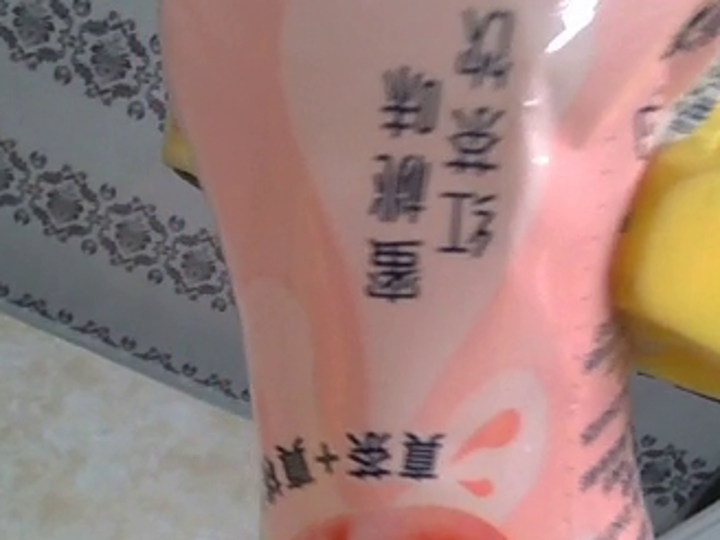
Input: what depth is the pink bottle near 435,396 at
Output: 3.2 in
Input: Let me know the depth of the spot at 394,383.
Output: 3.2 in
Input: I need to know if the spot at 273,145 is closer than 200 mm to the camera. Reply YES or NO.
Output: YES
